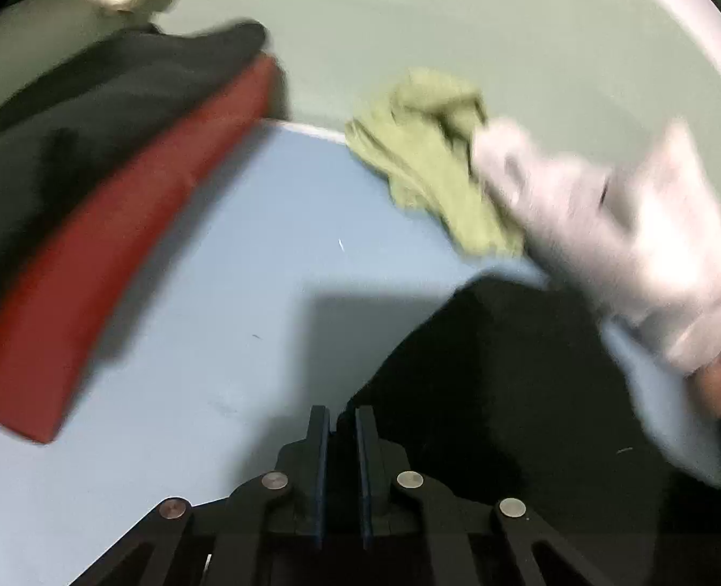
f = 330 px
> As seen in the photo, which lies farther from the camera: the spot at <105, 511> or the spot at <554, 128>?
the spot at <554, 128>
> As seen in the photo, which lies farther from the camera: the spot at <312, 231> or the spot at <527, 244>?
the spot at <527, 244>
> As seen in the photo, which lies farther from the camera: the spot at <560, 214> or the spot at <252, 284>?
the spot at <560, 214>
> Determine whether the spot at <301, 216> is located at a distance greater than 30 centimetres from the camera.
no
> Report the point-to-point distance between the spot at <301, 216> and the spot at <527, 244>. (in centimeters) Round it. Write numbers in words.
twenty-one centimetres
